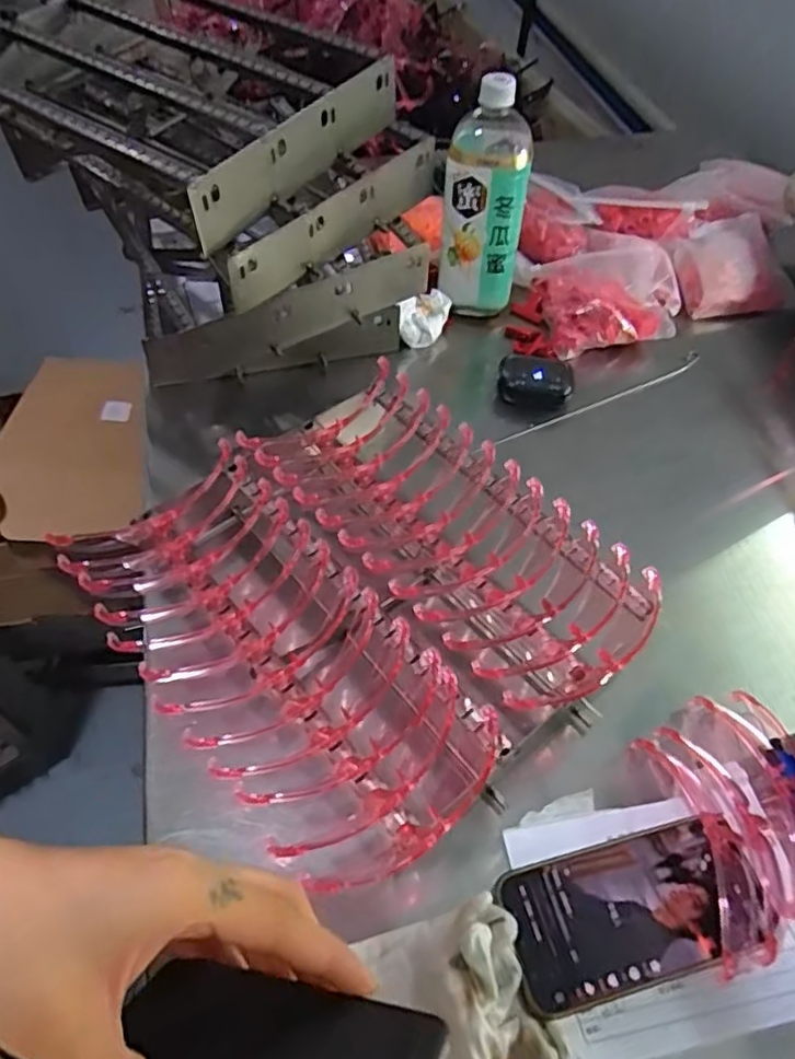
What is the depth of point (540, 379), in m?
0.678
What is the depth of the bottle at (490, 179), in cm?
70.2
